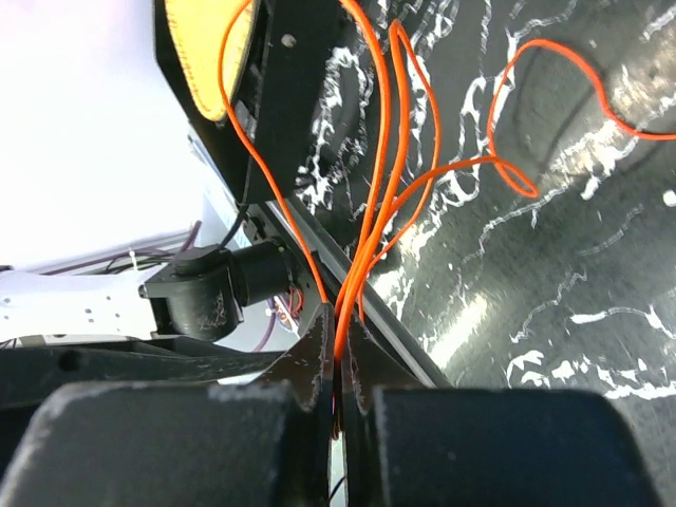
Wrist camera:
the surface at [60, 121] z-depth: 52.0 cm
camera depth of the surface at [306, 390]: 7.4 cm
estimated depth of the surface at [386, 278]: 34.8 cm
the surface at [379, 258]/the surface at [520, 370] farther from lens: the surface at [379, 258]
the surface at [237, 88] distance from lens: 36.1 cm
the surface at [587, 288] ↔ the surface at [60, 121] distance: 60.5 cm
